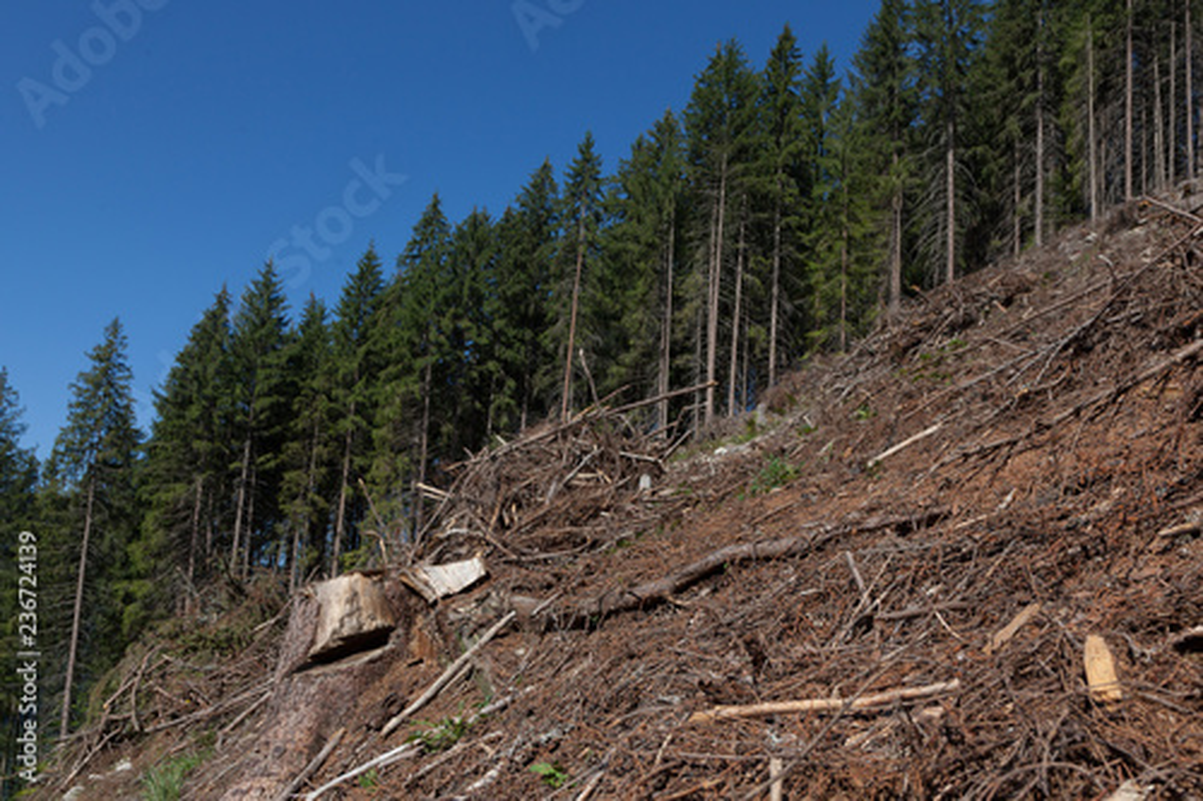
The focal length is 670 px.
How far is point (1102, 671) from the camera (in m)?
2.334
